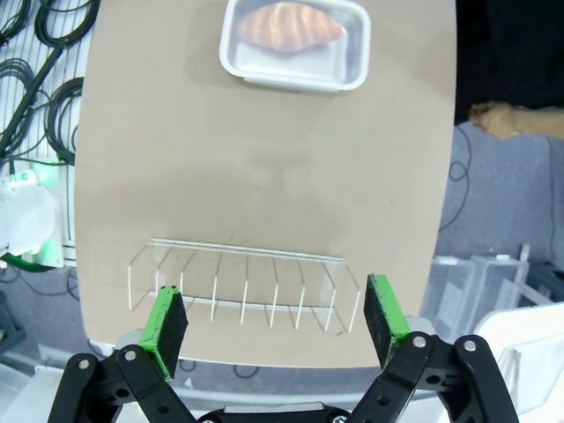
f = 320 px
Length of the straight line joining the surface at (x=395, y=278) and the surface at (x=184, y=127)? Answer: Looks like 40.6 cm.
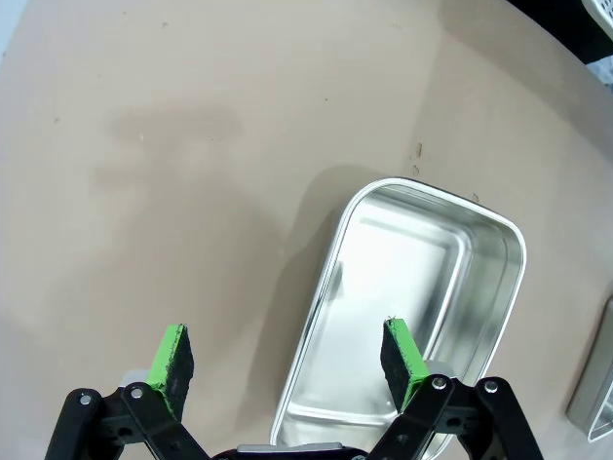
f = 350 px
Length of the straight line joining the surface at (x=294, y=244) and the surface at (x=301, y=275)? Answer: Looks like 2.1 cm.
